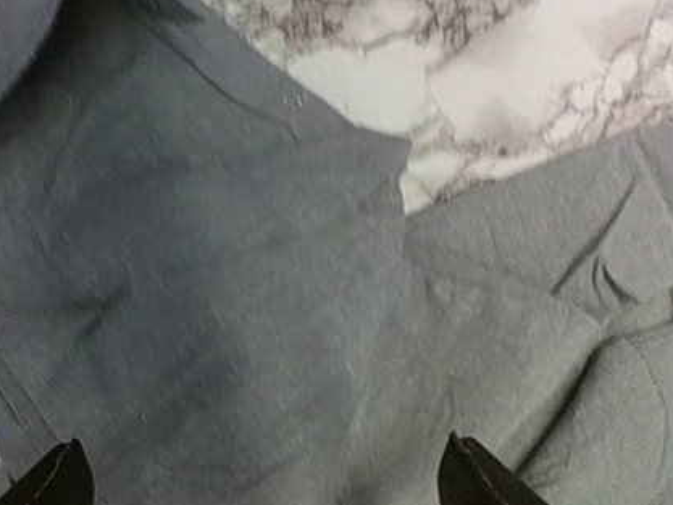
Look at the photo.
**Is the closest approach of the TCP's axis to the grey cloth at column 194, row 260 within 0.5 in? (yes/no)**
No

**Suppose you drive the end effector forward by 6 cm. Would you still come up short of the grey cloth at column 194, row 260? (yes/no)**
Yes

